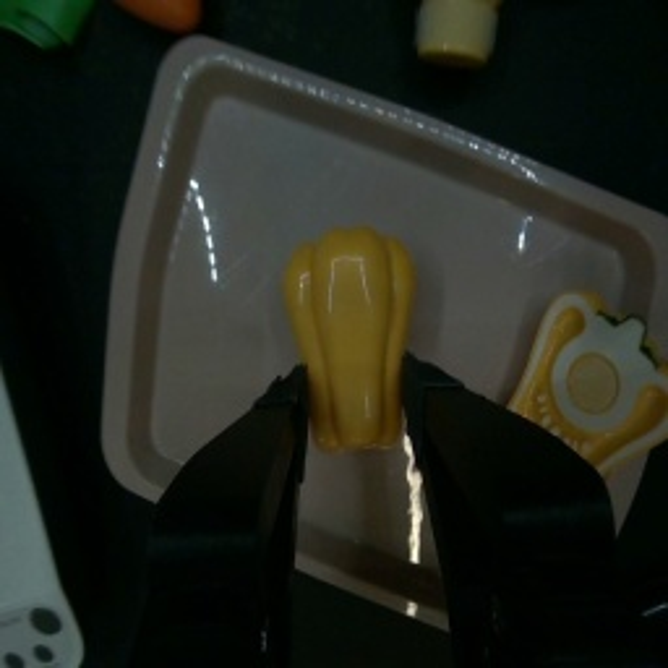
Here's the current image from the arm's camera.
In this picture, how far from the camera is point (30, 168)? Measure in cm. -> 21.0 cm
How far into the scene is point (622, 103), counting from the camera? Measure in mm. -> 178 mm
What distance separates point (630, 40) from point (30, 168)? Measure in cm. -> 28.9 cm
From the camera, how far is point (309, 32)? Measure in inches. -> 7.4 in
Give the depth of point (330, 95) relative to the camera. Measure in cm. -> 17.8 cm
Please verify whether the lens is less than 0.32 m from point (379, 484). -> yes
